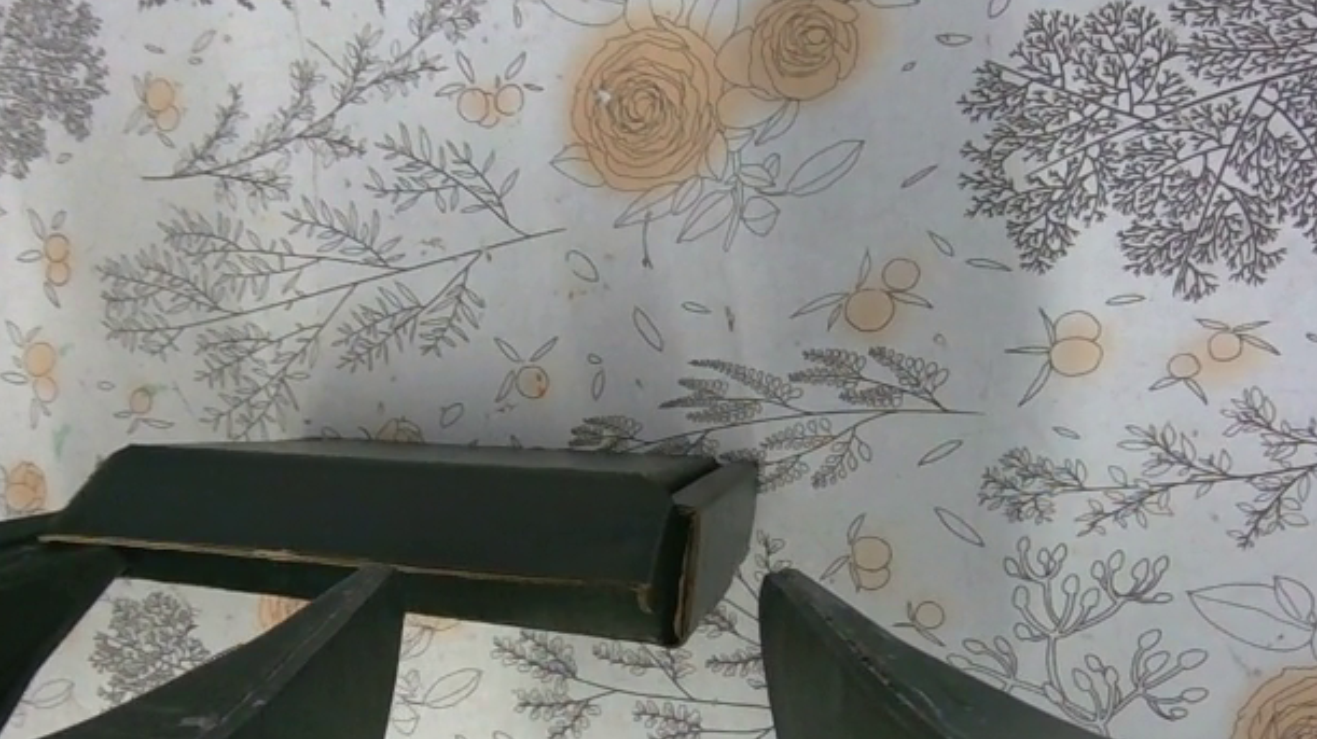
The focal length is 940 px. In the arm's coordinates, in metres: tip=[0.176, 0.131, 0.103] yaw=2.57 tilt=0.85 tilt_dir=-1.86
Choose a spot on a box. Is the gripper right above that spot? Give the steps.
Box: at (565, 541)
Spot straight below the gripper: (587, 588)
Offset right in the picture ≈ -0.005 m
Offset up in the picture ≈ 0.006 m
Picture right, in the arm's axes = (cos(yaw), sin(yaw)) = (cos(2.57), sin(2.57)) = (-0.841, 0.541)
Picture up, in the arm's axes = (-sin(yaw), cos(yaw)) = (-0.541, -0.841)
Move = offset right · picture right + offset up · picture up = -0.005 · (-0.841, 0.541) + 0.006 · (-0.541, -0.841) = (0.001, -0.008) m
Goal = tip + move = (0.176, 0.131) + (0.001, -0.008) = (0.177, 0.123) m
Distance to move = √(0.001² + (-0.008)²) = 0.008 m
Lined up (within 0.02 m)? 0.008 < 0.02, so yes
